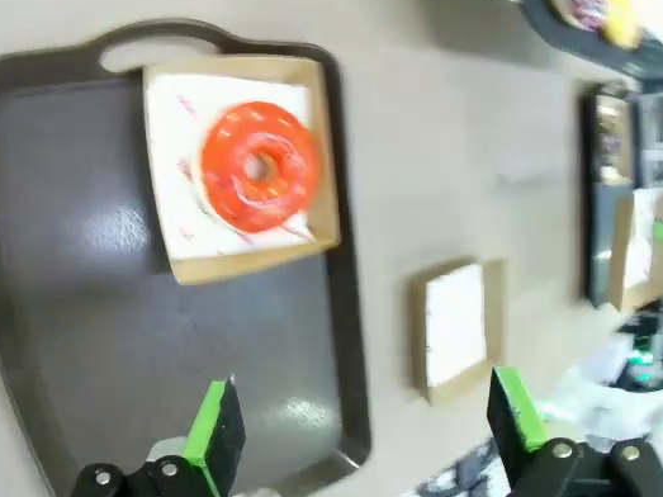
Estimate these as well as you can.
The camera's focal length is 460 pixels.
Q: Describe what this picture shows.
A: A robot's wrist camera looks down on a pale surface with a glossy red-orange donut in a lined cardboard box on a dark tray, a smaller lined box nearby, and black and green gripper fingers at the bottom edge.
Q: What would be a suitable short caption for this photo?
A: Glazed donut in a box on a dark tray
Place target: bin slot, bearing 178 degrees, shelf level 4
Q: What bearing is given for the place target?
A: 178 degrees
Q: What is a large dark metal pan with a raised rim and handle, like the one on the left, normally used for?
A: Baking or carrying food
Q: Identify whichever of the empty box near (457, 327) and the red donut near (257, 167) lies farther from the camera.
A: empty box
